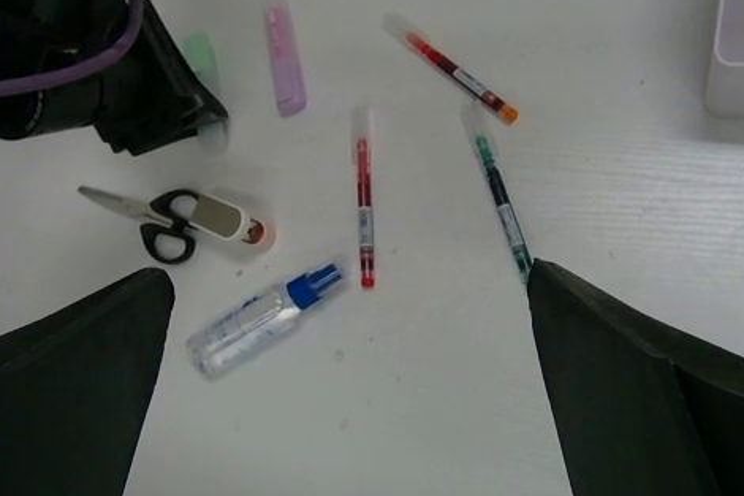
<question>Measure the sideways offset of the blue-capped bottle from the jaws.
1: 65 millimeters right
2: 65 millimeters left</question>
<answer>2: 65 millimeters left</answer>
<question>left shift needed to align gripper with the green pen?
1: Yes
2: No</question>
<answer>2: No</answer>
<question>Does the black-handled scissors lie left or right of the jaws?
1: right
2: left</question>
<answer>2: left</answer>
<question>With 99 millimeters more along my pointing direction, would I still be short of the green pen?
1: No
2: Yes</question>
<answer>2: Yes</answer>
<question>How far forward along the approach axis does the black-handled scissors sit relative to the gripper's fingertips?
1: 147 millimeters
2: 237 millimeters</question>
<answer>2: 237 millimeters</answer>
